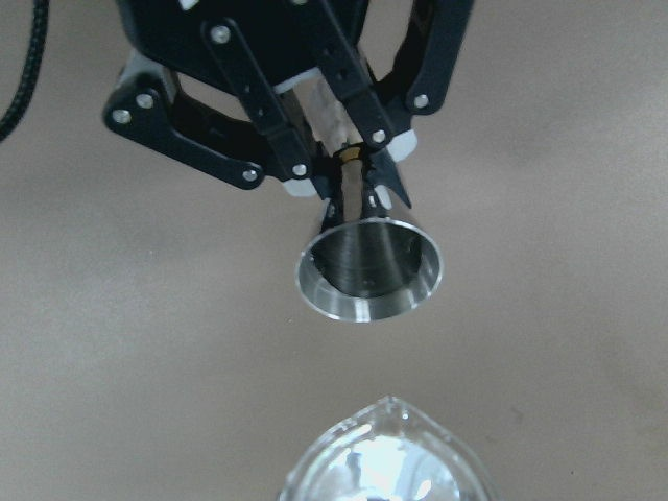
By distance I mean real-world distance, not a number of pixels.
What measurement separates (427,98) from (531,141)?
0.158 meters

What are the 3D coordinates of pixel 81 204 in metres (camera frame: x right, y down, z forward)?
(-0.170, -0.030, 0.325)

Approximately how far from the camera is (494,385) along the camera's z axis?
0.355m

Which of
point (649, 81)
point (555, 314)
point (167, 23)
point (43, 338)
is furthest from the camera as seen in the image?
point (43, 338)

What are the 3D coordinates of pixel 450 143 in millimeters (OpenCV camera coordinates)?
(71, -65, 300)

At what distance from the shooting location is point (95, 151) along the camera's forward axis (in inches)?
12.29

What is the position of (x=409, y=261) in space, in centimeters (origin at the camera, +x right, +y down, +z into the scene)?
(2.6, 0.4, 16.7)

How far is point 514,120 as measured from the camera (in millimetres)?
293

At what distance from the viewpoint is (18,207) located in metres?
0.328

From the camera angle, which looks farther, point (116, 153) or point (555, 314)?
point (555, 314)

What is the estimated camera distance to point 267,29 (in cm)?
14.5

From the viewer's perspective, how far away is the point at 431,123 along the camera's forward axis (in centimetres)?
29.6

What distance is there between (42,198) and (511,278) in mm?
322

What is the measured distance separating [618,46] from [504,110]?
71 mm

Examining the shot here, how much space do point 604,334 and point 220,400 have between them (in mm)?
285

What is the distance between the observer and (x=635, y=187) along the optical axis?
11.92 inches

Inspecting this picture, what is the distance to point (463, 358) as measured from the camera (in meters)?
0.349

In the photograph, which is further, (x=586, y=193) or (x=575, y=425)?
(x=575, y=425)

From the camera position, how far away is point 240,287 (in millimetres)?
339

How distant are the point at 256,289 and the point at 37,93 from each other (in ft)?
0.609

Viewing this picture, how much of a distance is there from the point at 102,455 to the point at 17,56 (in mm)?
306

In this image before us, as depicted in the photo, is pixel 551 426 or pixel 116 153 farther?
pixel 551 426

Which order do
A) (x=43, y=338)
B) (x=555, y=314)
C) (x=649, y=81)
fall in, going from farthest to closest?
(x=43, y=338) → (x=555, y=314) → (x=649, y=81)
